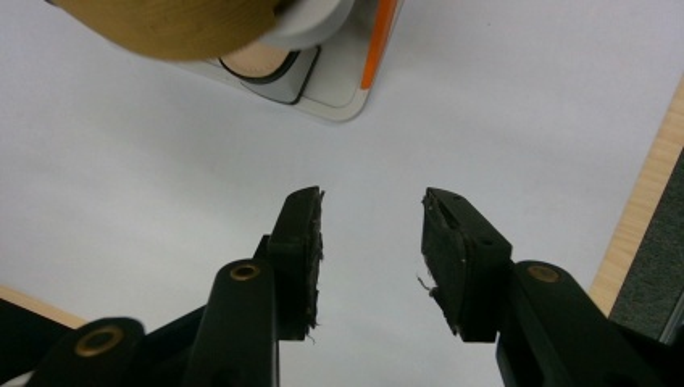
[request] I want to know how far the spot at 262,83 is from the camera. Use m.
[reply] Roughly 0.246 m from the viewpoint.
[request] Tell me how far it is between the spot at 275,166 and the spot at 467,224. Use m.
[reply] I'd say 0.225 m.
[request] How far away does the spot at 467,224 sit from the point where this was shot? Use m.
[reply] Looks like 0.082 m.
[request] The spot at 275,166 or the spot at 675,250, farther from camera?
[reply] The more distant is the spot at 675,250.
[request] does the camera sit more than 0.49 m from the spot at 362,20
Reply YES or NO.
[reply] NO
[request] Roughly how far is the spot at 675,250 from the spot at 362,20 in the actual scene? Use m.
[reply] The distance is about 1.038 m.
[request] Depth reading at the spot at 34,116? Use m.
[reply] That's 0.309 m.
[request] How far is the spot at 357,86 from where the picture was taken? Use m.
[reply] Its depth is about 0.270 m.
